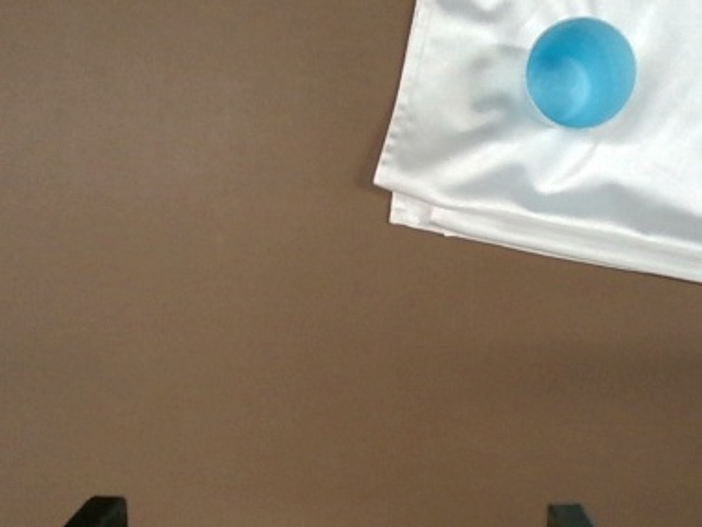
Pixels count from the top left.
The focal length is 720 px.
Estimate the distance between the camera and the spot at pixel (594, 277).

57.3 cm

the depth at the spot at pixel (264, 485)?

61.4 cm

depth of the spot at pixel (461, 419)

59.5 cm

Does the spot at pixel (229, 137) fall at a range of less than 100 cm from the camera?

yes

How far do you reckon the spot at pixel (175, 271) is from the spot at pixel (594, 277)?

34.4 cm

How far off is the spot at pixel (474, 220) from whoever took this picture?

56.8 cm

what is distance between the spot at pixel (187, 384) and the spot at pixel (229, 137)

20.9 cm

